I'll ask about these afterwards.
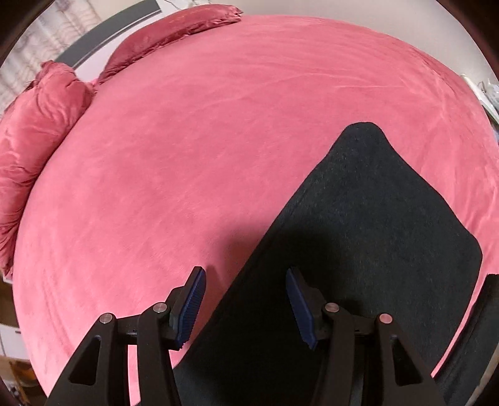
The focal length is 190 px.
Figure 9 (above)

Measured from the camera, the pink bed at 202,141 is 0.195 m away.
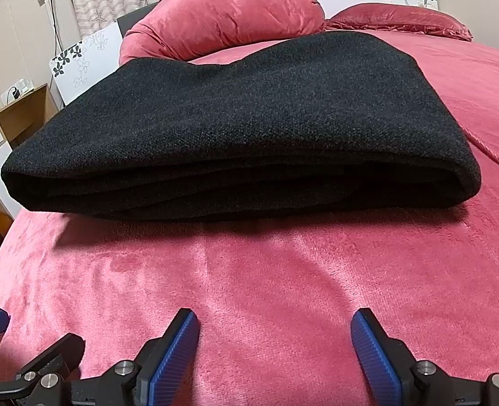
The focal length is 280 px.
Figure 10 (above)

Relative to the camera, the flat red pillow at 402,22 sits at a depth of 0.952 m.
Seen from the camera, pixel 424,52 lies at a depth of 0.496 m.
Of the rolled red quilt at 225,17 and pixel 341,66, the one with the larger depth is the rolled red quilt at 225,17.
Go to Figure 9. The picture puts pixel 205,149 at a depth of 0.188 m.
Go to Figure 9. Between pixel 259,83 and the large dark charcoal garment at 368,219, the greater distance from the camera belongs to pixel 259,83.
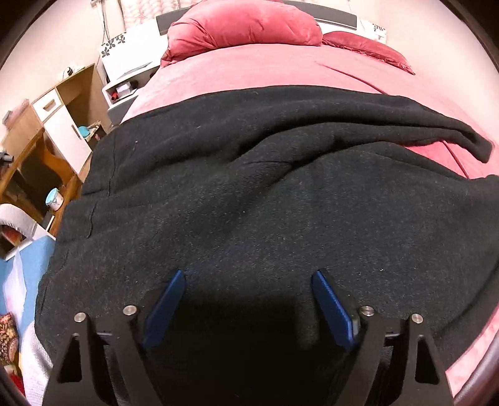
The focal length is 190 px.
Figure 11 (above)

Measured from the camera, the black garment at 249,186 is 0.138 m away.
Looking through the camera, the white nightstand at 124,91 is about 1.058 m away.
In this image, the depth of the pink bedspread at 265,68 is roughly 0.350 m.
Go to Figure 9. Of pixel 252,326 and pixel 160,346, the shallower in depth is pixel 160,346.
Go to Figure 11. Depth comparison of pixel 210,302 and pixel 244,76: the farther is pixel 244,76.
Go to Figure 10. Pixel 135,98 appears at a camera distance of 0.229 m.
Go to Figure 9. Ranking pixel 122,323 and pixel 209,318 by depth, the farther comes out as pixel 209,318.
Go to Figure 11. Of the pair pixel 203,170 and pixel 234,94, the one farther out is pixel 234,94.
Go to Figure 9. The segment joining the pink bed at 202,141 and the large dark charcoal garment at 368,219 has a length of 0.179 m.
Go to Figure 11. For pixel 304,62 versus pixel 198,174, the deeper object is pixel 304,62.
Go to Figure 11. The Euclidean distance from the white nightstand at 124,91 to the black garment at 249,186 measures 1.682 m.
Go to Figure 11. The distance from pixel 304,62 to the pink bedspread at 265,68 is 0.154 m.
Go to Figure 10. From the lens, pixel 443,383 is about 0.052 m away.
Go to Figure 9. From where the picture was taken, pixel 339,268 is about 0.121 m away.
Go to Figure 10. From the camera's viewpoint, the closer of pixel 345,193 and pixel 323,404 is pixel 323,404.
